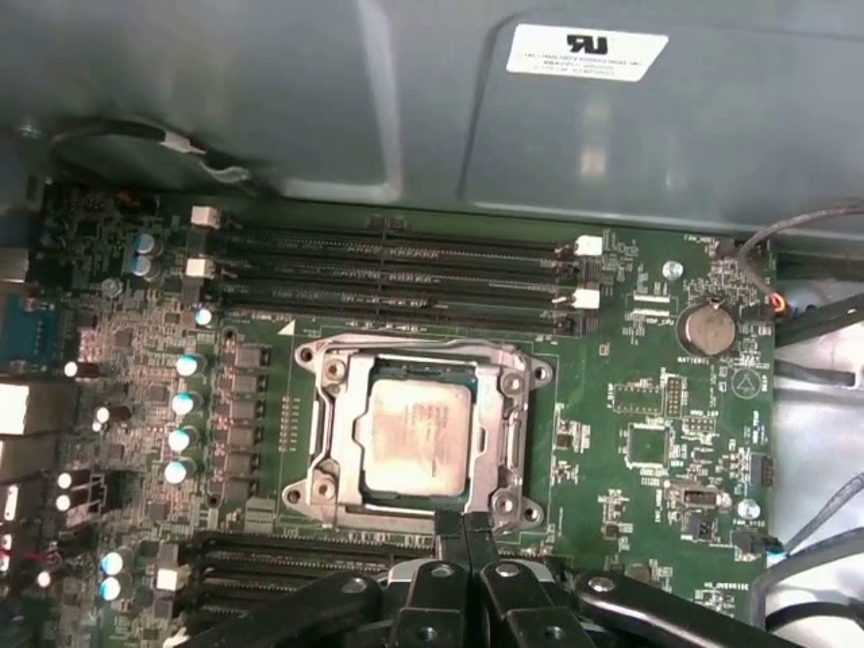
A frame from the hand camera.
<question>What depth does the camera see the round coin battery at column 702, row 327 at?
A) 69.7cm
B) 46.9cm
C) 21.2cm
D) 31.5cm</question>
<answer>C</answer>
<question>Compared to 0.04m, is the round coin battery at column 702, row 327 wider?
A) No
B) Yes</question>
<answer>A</answer>
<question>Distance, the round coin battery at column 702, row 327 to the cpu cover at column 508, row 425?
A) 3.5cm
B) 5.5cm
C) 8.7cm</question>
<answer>C</answer>
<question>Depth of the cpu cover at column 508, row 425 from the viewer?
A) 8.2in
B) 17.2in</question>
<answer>A</answer>
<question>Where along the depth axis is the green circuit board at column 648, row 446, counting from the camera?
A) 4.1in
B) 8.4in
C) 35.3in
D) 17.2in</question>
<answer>B</answer>
